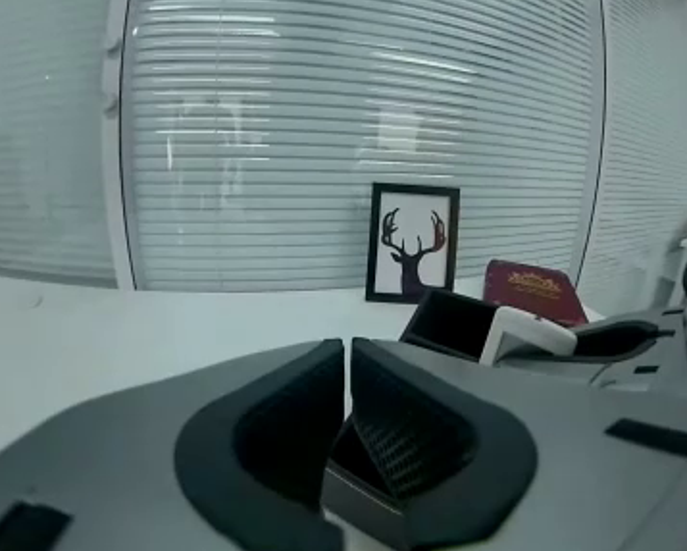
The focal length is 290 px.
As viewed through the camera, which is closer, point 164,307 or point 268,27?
point 268,27

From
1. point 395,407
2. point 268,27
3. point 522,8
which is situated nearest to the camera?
point 395,407

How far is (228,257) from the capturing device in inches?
20.20

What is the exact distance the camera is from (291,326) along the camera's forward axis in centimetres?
46.6

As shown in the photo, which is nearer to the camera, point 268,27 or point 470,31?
point 268,27

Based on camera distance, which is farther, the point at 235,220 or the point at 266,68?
the point at 235,220

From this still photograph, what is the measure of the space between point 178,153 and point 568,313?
2.260 feet

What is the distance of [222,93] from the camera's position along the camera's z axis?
38.5cm

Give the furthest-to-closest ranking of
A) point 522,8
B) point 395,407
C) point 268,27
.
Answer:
point 522,8
point 268,27
point 395,407

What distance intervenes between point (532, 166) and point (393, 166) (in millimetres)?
351

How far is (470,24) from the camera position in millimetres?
398

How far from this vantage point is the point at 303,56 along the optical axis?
38.3cm

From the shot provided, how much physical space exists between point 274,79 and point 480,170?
17.38 inches

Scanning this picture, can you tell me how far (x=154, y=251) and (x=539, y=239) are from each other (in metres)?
0.861

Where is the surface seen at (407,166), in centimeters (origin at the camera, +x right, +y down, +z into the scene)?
(12.0, -19.8, 50.4)

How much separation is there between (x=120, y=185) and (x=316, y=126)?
35.8 cm

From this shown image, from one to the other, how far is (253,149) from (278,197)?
9.4 centimetres

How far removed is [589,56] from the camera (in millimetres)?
469

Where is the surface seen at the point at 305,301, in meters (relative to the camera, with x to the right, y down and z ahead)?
(-0.069, 0.048, 0.533)

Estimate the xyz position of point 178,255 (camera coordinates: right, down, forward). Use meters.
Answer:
(-0.302, -0.025, 0.493)

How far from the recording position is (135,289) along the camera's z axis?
0.493m

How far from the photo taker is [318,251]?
542 millimetres

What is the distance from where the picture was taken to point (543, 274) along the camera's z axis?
520mm
